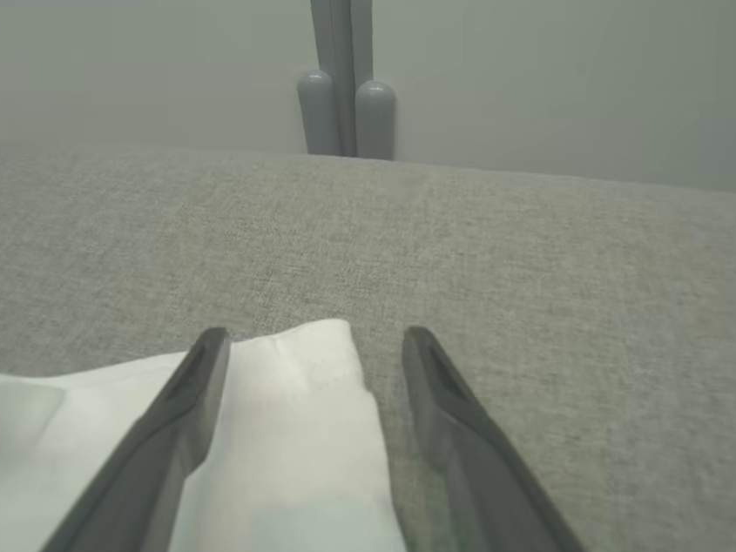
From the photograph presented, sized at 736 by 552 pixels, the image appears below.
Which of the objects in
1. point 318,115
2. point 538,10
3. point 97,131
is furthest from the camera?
point 97,131

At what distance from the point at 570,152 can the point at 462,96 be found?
0.120m

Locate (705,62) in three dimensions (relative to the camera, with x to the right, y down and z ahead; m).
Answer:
(0.259, -0.165, 0.368)

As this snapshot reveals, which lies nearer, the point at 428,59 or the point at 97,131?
the point at 428,59

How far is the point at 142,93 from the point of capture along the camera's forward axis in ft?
1.673

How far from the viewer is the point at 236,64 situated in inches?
18.12

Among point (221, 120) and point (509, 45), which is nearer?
point (509, 45)

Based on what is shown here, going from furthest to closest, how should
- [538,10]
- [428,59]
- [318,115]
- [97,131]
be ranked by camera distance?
[97,131] > [318,115] > [428,59] > [538,10]

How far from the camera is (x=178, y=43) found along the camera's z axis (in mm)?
451

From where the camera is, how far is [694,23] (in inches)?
13.75

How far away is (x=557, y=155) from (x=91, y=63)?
54.2 centimetres

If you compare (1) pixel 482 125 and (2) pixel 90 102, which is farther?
(2) pixel 90 102

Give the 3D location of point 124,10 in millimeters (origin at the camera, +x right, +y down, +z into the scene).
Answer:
(-257, -283, 431)

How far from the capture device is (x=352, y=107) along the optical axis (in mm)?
472

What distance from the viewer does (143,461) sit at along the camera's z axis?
0.208 ft

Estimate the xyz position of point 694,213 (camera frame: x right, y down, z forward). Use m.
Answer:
(0.106, -0.020, 0.154)

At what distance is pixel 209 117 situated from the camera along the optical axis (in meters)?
0.521

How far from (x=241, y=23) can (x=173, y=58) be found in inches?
4.01

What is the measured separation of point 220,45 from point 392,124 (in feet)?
0.654

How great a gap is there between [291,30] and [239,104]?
0.378 ft

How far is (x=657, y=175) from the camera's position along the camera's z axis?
454mm

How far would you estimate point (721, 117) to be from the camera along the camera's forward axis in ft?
1.308

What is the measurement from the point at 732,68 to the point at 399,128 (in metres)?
0.269
